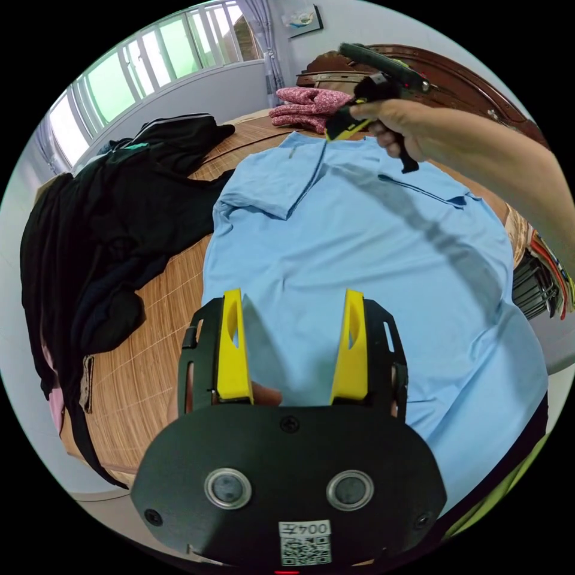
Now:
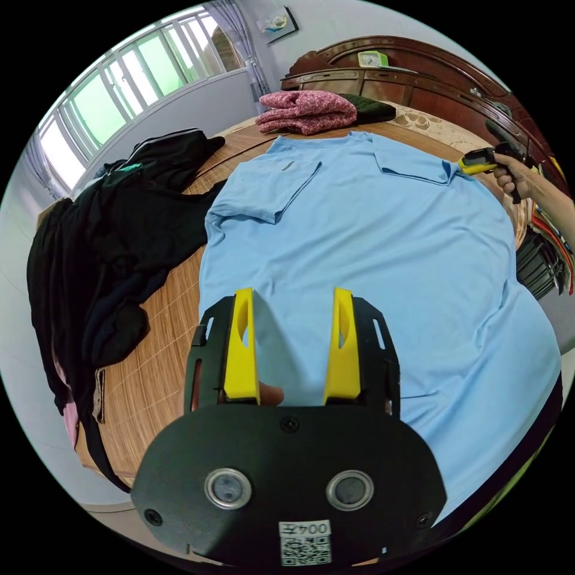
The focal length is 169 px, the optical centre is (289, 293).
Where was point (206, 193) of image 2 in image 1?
[214, 181]
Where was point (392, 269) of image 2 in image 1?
[400, 278]
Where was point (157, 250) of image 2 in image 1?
[158, 234]
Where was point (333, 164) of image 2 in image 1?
[347, 166]
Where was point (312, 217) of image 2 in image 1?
[324, 218]
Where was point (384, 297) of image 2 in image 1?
[391, 305]
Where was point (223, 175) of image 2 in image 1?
[231, 164]
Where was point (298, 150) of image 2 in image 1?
[312, 148]
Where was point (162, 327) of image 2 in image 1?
[159, 318]
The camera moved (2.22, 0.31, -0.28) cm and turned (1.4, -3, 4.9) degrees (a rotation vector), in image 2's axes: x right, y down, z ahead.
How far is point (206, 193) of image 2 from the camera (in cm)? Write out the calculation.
Match in image 1: (214, 181)
Lens distortion: too large to triangulate
Depth by eye: about 34.0 cm
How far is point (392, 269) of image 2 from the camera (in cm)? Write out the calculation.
Match in image 1: (400, 278)
Lens distortion: too large to triangulate
Depth by eye: about 17.8 cm
